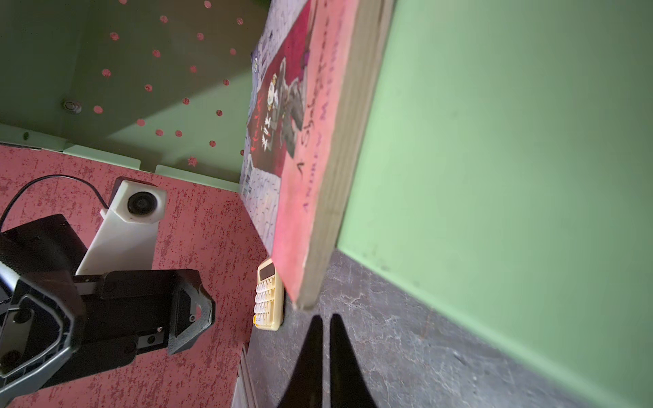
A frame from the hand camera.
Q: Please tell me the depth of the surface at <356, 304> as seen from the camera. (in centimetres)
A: The depth is 24.1 centimetres.
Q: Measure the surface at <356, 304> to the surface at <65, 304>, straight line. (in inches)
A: Around 8.6 inches, point to point.
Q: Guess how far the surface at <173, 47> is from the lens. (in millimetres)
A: Depth: 213 millimetres.
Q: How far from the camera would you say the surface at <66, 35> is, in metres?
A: Close to 0.177 metres.
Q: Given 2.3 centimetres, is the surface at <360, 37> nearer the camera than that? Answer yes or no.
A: No
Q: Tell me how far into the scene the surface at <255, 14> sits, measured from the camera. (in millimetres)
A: Maybe 241 millimetres.
